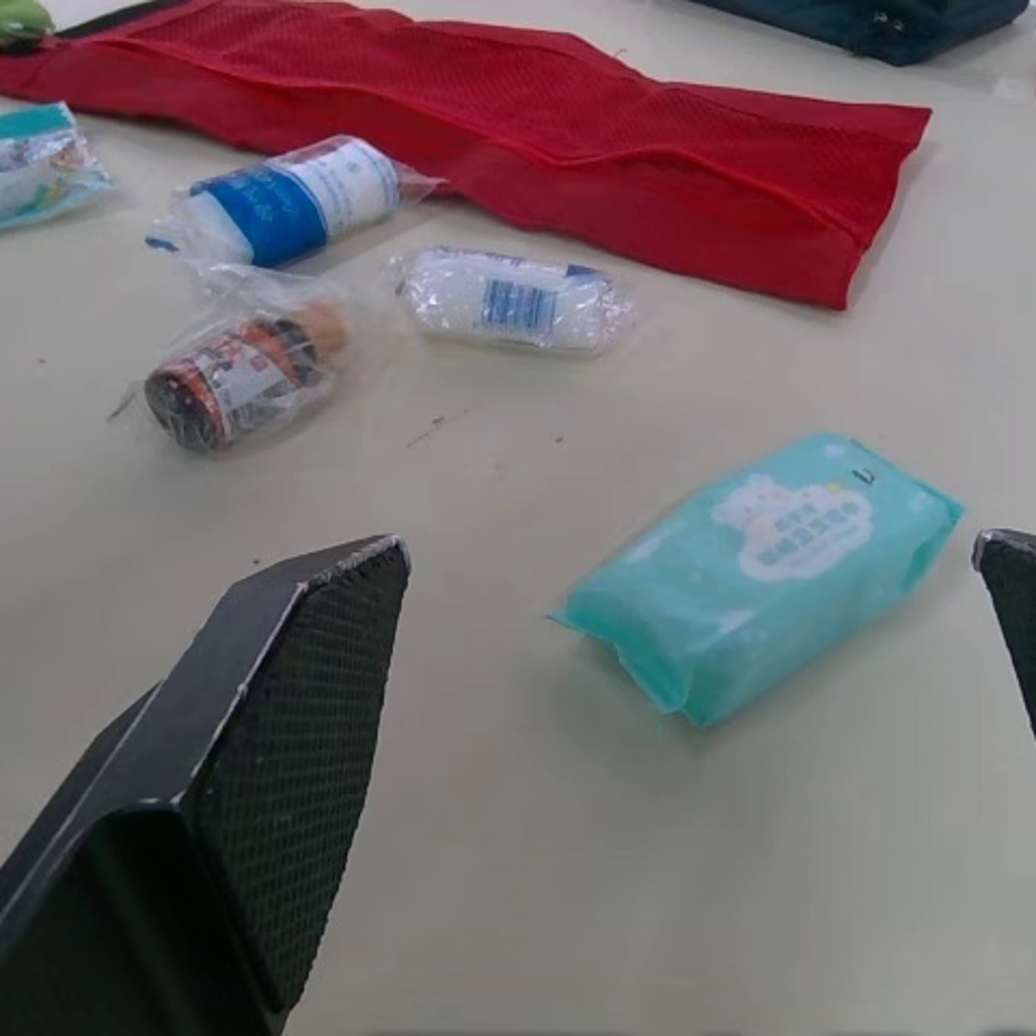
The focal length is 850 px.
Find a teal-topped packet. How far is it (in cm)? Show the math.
Position in the image: (806, 544)
Opposite edges: (708, 488), (819, 655)
Span in pixels = sqrt((819 - 708)**2 + (655 - 488)**2) = 201 px
Real span ~ 5.0 cm
Depth = focal length * real span / span in pixels = 850 * 5.0 / 201 = 21.1 cm
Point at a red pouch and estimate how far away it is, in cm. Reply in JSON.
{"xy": [762, 193], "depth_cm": 34.9}
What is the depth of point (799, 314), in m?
0.313
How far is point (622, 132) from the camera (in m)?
0.401
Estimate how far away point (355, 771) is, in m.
0.082
